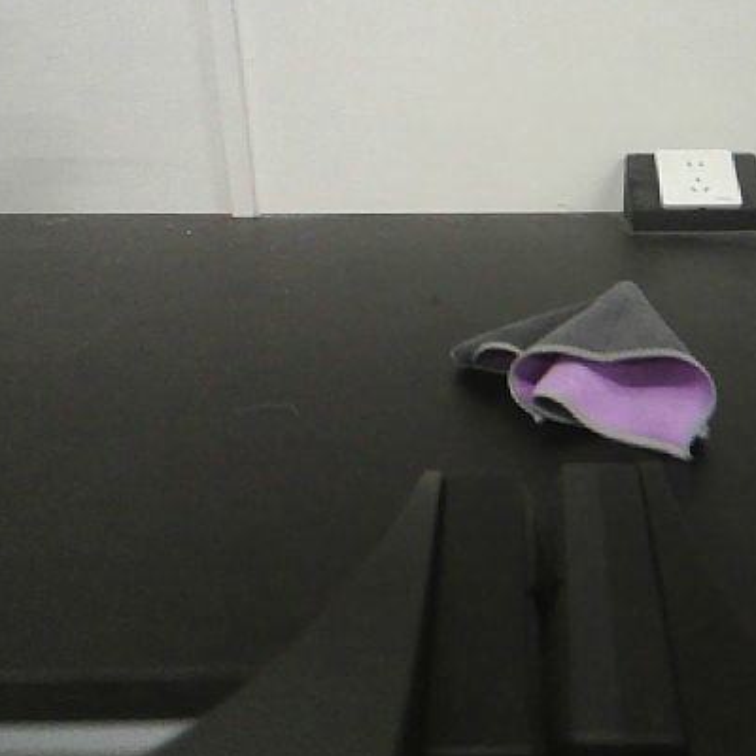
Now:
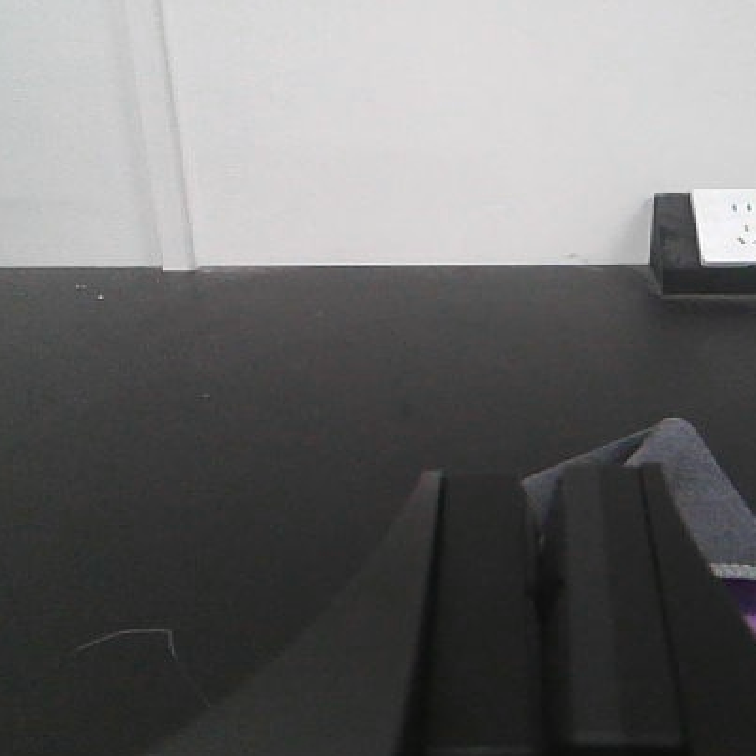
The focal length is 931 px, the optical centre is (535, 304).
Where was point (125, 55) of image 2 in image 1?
[207, 44]
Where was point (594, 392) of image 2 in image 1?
[573, 288]
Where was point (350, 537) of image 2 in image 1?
[402, 361]
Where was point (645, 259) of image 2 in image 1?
[619, 207]
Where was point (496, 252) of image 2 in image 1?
[499, 202]
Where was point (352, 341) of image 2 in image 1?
[390, 259]
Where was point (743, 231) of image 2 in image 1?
[696, 182]
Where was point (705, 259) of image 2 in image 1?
[665, 204]
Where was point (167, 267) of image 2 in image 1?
[236, 214]
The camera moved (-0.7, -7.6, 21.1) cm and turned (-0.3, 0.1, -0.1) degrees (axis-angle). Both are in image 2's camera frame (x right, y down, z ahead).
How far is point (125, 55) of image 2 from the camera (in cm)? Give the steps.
In image 1: (207, 44)
Lens distortion: small
Corrected for the turn = (207, 44) rotated by (0.3, -0.1, 0.1) degrees = (205, 38)
Disparity in x = 205 - 125 = 80 px
Pixels from centre = 205 - 535 = -330 px
Depth = (focal length * move right - pixels from centre * move ahead) / disparity = (931 * (-0.7) - (-330) * 21.1) / 80 = (-651.7 - (-6963)) / 80 = 6311.3 / 80 = 78.9 cm
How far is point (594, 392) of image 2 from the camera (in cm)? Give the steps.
In image 1: (573, 288)
Lens distortion: small
Corrected for the turn = (573, 288) rotated by (0.3, -0.1, 0.1) degrees = (571, 283)
Disparity in y = 283 - 392 = -109 px
Pixels from centre = 283 - 304 = -21 px
Depth = (focal length * move down - pixels from centre * move ahead) / disparity = (931 * (-7.6) - (-21) * 21.1) / (-109) = (-7075.6 - (-443.1)) / (-109) = -6632.5 / (-109) = 60.8 cm
